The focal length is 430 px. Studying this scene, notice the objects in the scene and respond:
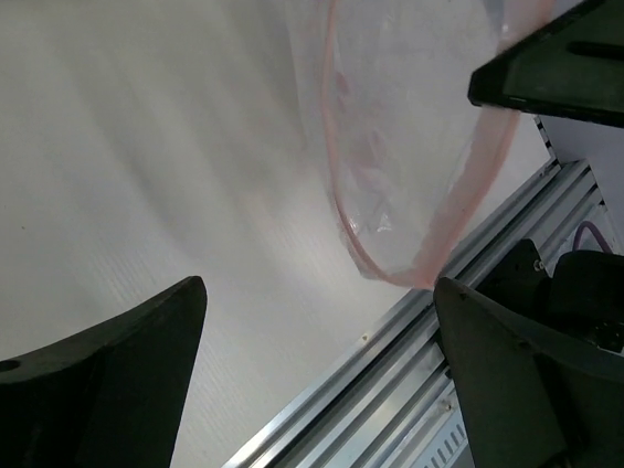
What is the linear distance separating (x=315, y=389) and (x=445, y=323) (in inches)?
9.81

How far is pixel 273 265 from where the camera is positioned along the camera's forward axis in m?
0.36

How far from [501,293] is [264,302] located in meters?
0.27

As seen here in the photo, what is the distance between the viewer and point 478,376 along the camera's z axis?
0.11 m

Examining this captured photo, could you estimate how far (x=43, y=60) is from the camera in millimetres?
293

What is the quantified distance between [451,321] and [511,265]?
0.41 meters

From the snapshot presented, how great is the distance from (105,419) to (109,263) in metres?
0.23

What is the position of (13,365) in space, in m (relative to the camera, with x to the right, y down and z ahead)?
(-0.053, 0.023, 0.078)

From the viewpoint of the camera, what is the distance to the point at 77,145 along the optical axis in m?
0.30

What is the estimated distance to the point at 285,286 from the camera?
14.25 inches

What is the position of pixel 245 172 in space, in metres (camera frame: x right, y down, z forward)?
(-0.054, -0.050, 0.356)

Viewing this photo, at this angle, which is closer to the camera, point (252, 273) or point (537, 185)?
point (252, 273)

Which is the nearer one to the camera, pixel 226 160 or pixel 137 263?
pixel 137 263

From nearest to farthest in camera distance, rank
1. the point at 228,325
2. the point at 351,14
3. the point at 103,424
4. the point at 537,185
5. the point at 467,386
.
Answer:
the point at 103,424
the point at 467,386
the point at 228,325
the point at 351,14
the point at 537,185

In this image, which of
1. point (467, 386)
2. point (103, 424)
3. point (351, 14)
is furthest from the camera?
point (351, 14)

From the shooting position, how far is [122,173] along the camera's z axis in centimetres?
30.9

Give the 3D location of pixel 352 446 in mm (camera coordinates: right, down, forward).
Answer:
(36, 187, 374)

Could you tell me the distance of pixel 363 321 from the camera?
0.40 meters

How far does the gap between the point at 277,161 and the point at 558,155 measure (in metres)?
0.50

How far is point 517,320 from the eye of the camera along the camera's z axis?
0.338ft

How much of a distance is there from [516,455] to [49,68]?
1.116 ft

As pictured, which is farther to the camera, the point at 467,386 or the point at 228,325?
the point at 228,325

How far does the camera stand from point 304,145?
1.274ft
